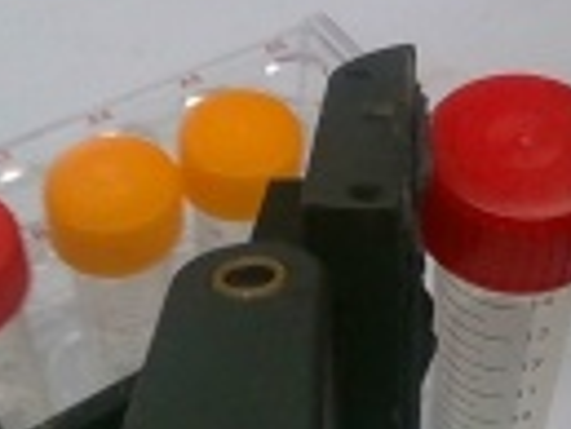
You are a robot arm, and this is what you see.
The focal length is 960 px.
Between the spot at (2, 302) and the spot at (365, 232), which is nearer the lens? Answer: the spot at (365, 232)
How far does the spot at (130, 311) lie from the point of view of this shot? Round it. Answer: 17 cm
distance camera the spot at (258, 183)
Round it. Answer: 16 cm
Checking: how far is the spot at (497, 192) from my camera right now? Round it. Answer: 9 cm
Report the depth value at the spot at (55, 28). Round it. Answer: 35 cm
